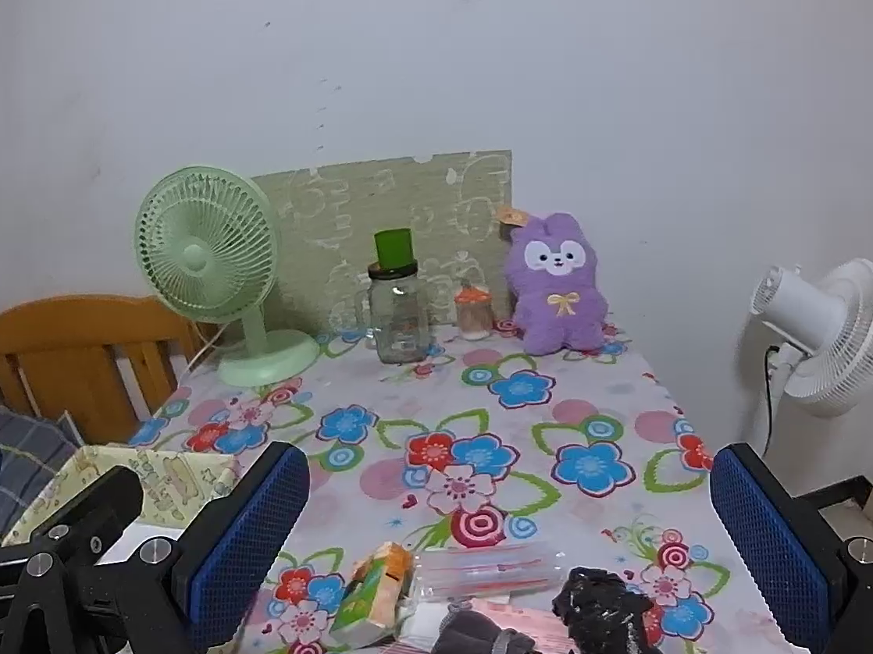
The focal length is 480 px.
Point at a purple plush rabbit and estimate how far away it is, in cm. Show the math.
Position in the image: (550, 265)
Edges: (514, 292), (595, 278)
Apparent size = √((595 - 514)² + (292 - 278)²) = 82 px
Physical size ≈ 12.1 cm
Depth = focal length · physical size / apparent size = 480 · 12.1 / 82 = 70.8 cm
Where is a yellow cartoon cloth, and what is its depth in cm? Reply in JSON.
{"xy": [177, 481], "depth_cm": 31.9}
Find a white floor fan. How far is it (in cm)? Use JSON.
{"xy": [841, 325], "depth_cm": 65.8}
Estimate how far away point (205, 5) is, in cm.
57.2
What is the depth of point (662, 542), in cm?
34.7
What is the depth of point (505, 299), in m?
0.815
